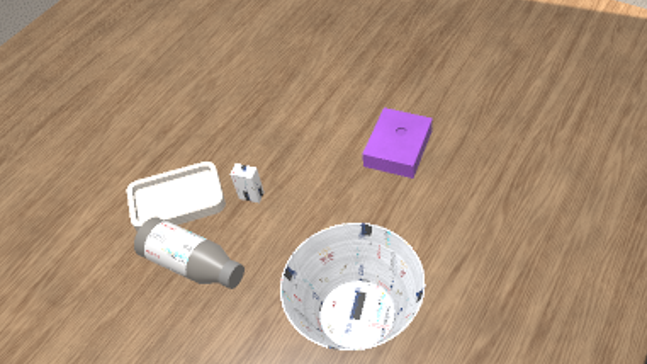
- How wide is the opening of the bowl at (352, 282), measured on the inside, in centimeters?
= 14.4
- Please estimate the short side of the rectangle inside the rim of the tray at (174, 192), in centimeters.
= 6.1
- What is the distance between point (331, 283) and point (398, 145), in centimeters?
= 20.7
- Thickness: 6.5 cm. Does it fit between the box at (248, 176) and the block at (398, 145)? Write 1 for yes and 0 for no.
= 1
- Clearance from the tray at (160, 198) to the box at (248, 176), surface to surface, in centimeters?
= 1.8
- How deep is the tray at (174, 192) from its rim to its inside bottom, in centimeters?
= 1.0
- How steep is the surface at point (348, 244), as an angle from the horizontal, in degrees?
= 66
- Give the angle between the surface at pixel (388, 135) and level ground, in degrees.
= 1
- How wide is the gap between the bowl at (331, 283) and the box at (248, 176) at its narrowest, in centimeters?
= 13.2
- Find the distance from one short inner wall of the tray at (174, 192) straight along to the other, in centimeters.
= 9.9
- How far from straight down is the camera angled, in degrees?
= 39
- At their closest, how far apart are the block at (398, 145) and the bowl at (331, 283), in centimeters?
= 13.9
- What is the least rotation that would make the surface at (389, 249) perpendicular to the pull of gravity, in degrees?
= 66
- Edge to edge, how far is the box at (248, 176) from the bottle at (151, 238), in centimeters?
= 8.0
